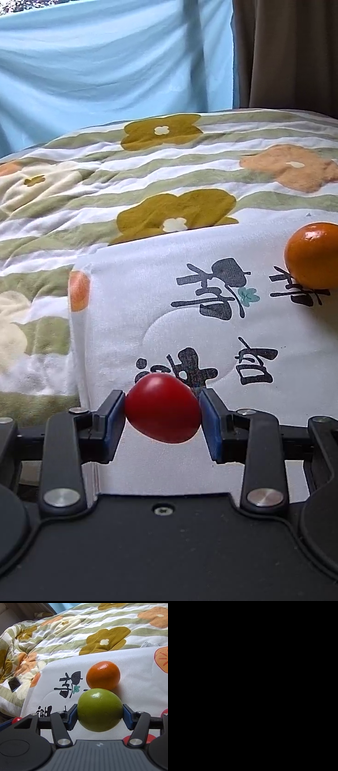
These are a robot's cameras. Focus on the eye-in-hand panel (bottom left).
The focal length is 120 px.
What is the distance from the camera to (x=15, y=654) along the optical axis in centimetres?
83.9

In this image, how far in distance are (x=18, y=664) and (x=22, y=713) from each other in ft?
2.31

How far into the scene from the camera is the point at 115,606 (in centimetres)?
80.1

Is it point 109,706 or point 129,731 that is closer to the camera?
point 109,706

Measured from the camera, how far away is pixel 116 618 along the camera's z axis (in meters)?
0.69

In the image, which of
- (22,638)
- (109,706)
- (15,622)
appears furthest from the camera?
(15,622)

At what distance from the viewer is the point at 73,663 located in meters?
0.32

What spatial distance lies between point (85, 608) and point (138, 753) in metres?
1.19

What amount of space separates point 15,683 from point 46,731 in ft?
2.16

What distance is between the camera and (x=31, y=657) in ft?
2.79

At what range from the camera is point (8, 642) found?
31.84 inches

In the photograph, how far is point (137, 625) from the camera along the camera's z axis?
0.58 meters

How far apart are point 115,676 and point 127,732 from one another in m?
0.10

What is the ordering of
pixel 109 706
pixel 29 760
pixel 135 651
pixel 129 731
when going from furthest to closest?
pixel 135 651, pixel 129 731, pixel 109 706, pixel 29 760

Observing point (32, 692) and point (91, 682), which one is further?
point (32, 692)

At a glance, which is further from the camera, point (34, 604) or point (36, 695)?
point (34, 604)

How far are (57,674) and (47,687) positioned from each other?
44 mm

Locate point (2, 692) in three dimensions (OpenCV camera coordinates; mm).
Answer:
(-578, 51, 719)

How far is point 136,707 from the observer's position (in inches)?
7.68

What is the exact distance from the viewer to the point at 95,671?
21.1cm

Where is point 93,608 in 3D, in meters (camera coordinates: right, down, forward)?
(0.062, -0.692, 0.924)

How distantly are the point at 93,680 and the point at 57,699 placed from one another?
4.20 inches

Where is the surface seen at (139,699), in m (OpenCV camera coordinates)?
(0.097, 0.022, 0.200)
